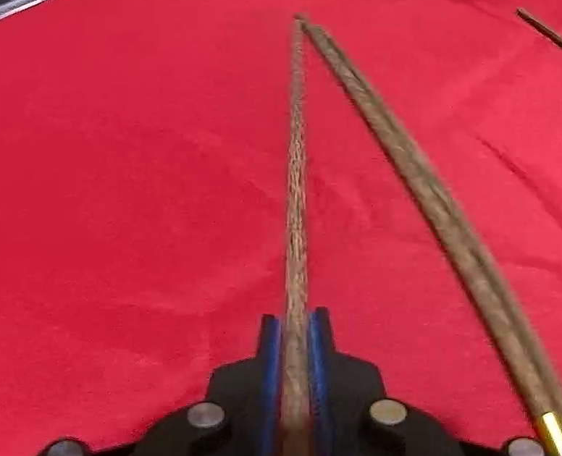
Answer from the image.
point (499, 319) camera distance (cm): 12.4
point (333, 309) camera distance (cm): 13.7
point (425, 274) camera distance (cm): 14.1
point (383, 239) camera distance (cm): 15.0
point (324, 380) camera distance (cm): 9.0
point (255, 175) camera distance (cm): 17.1
